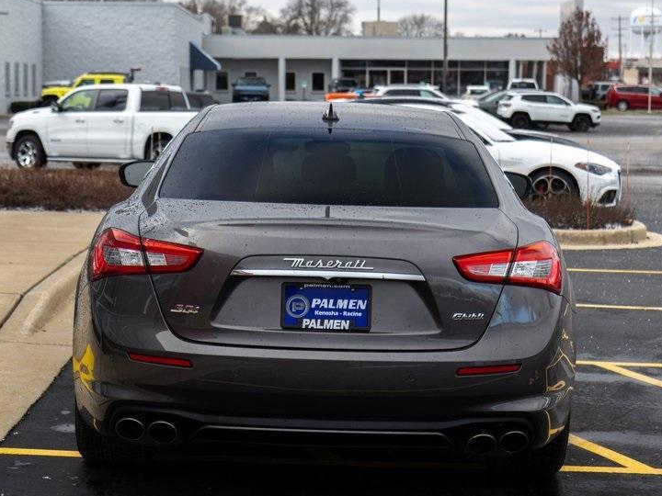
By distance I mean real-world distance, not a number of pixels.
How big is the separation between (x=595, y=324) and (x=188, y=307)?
548cm

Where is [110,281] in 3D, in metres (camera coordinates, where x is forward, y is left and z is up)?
(4.80, 0.84, -0.13)

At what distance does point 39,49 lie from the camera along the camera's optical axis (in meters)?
62.8

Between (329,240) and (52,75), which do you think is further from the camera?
(52,75)

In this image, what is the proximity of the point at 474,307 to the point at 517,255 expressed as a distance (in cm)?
29

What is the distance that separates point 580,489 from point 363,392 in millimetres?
1403

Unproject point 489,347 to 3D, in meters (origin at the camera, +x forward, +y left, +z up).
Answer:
(4.62, -0.58, -0.37)

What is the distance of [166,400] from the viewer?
15.2 ft

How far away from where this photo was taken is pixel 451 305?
4617 millimetres

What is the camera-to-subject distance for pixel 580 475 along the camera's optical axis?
18.5 ft

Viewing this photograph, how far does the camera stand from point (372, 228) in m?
4.71

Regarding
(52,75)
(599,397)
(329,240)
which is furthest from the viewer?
(52,75)

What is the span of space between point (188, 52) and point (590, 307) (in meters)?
64.9

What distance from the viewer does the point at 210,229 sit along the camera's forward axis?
4718 millimetres

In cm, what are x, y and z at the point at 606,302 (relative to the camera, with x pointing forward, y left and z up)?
(1050, -229, -46)

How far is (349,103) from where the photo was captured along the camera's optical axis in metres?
6.73

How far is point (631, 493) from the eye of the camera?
17.6 ft

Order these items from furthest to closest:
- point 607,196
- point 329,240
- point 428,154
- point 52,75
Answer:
1. point 52,75
2. point 607,196
3. point 428,154
4. point 329,240

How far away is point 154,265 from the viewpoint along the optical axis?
15.4ft

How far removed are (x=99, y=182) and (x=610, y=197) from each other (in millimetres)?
6966

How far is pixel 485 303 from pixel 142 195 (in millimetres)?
1566

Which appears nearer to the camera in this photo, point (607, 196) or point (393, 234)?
point (393, 234)

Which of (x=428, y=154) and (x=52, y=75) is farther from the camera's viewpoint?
(x=52, y=75)
